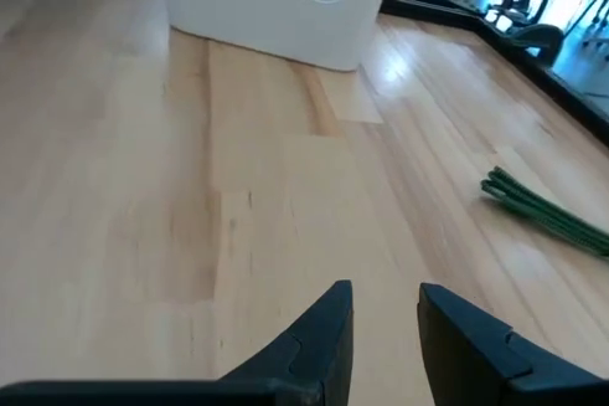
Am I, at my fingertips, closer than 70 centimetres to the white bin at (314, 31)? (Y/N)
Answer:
Y.
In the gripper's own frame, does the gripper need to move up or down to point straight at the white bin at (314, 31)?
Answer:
Up.
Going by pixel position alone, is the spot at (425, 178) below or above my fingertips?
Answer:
Above.
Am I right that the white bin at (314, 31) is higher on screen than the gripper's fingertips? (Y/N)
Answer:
Y.
